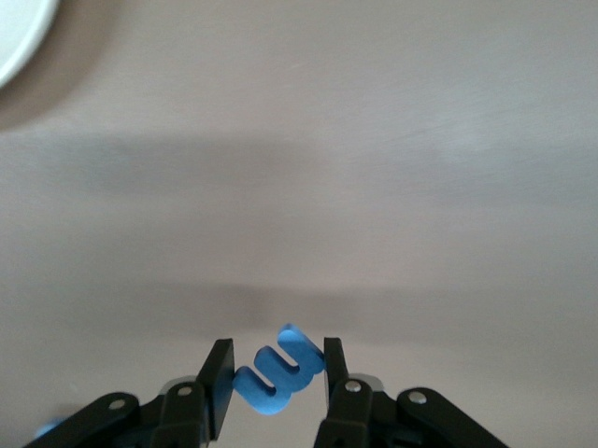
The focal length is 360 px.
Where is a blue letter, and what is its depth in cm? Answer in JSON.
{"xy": [281, 372], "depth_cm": 14.7}
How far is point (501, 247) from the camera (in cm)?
20.9
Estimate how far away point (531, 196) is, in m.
0.203
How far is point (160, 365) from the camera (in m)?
0.224
